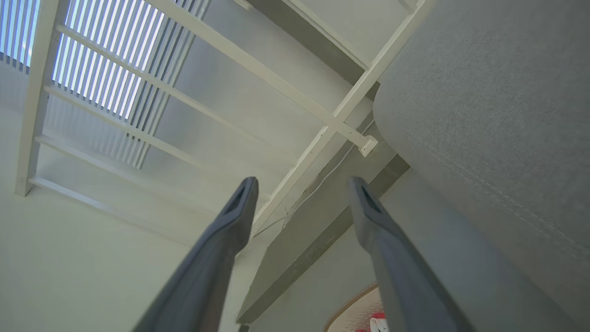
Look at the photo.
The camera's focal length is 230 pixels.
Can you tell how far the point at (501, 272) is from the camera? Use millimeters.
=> 403
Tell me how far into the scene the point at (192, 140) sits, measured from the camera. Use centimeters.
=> 102.8
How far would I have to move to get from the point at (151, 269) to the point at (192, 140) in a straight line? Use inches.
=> 22.7
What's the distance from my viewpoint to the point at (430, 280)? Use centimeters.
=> 6.3
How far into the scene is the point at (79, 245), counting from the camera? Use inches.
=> 33.4
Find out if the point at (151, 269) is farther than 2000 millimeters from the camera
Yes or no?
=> No.
